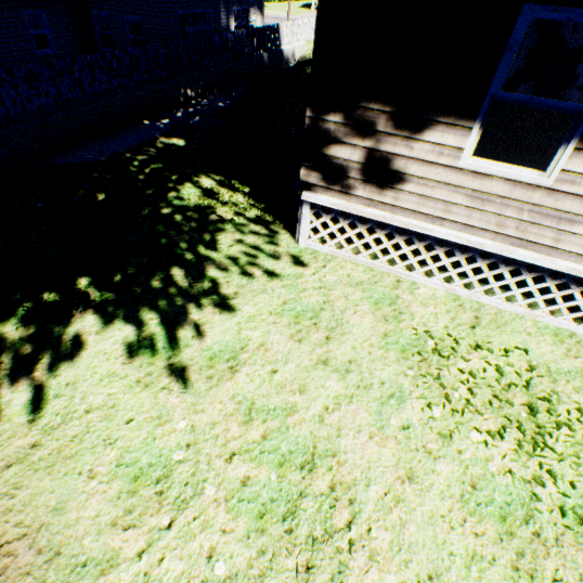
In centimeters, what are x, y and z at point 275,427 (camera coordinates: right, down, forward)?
(-17, 145, 375)

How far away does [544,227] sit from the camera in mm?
4378

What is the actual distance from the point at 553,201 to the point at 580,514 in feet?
10.8

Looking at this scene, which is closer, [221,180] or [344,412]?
[344,412]

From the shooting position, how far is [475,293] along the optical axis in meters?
5.46

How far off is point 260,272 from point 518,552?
4.33 m

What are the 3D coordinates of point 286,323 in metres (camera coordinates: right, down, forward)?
(-0.07, 0.44, 4.82)

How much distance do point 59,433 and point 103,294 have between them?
6.58ft

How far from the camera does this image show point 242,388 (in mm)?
4051

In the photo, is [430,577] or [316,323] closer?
[430,577]

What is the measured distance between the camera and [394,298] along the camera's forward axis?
5.36 meters

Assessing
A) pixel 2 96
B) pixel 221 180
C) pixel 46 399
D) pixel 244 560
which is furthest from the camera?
pixel 2 96

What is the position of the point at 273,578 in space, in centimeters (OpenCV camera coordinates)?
(-15, 230, 286)

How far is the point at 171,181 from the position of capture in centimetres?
756

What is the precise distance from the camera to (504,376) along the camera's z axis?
447cm

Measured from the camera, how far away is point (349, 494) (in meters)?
3.34

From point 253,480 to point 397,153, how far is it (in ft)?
13.7

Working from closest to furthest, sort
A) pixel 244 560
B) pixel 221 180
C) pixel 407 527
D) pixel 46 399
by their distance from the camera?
pixel 244 560 < pixel 407 527 < pixel 46 399 < pixel 221 180

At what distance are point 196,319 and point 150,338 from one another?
638 millimetres

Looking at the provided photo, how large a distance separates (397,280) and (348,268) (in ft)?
2.66

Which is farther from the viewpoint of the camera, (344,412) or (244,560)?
(344,412)

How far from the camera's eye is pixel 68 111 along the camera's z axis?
1029 cm

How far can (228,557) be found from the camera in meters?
2.93
